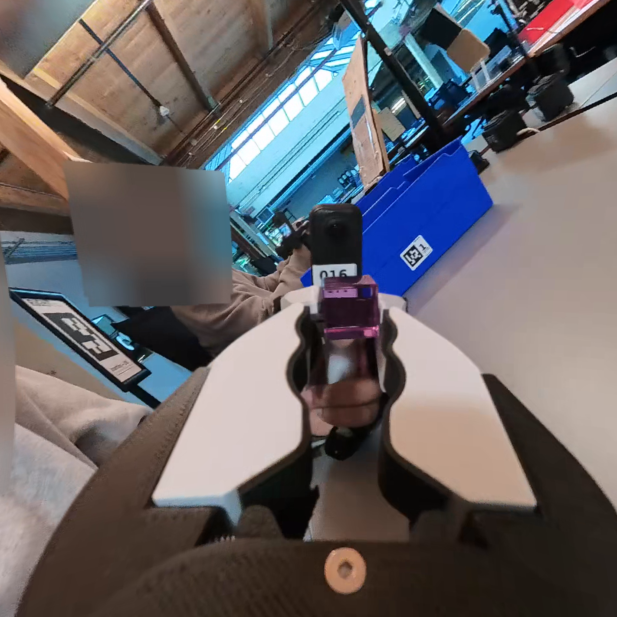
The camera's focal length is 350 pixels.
- the blue crate seen at (427,205) z distance from camera: 46.0 centimetres.
- lens-to-point (425,275) distance: 47.9 centimetres.
- depth at point (597,292): 20.7 centimetres.
